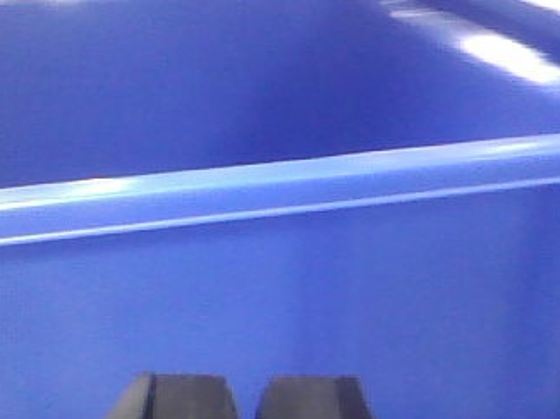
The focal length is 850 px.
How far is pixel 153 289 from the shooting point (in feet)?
1.028

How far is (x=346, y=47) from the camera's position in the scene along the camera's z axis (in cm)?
63.8

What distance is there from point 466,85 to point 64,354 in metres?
0.283

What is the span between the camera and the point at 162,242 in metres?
0.305

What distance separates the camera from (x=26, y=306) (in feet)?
0.975

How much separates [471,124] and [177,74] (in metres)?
0.226

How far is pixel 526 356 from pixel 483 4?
11.56 inches

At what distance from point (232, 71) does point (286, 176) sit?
12.61 inches

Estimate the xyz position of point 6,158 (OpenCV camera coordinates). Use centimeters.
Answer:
(-19.5, -3.6, 59.5)

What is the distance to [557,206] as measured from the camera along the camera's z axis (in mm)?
355

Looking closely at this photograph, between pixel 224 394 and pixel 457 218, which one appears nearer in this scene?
pixel 224 394

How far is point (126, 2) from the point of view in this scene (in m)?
0.576

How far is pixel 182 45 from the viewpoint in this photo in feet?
1.951

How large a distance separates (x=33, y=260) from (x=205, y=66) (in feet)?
1.101

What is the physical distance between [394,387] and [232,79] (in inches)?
12.13

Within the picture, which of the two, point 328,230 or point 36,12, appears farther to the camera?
point 36,12

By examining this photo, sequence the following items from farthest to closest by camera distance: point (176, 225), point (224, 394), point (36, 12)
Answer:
point (36, 12)
point (176, 225)
point (224, 394)

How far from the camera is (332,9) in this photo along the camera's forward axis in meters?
0.640

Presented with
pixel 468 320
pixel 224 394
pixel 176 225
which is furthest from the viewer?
pixel 468 320

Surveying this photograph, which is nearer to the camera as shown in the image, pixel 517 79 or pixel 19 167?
pixel 517 79

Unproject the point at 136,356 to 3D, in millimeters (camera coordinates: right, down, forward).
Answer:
(-56, 57, 326)

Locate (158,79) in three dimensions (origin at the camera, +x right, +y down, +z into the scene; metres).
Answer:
(-0.087, -0.093, 0.607)

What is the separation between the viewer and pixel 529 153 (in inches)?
13.21
